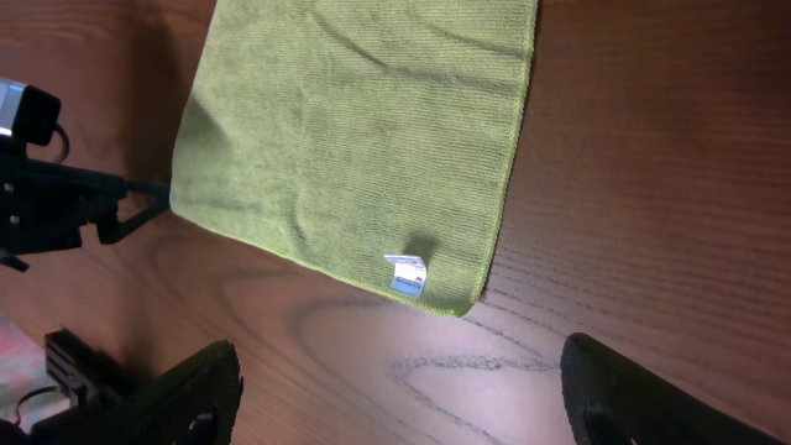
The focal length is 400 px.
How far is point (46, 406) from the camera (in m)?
0.542
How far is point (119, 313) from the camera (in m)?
0.470
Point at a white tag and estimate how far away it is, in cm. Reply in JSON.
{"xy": [408, 284], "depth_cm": 25.0}
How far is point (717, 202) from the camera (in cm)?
16.6
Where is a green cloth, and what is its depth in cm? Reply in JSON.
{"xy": [350, 131], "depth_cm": 26.0}
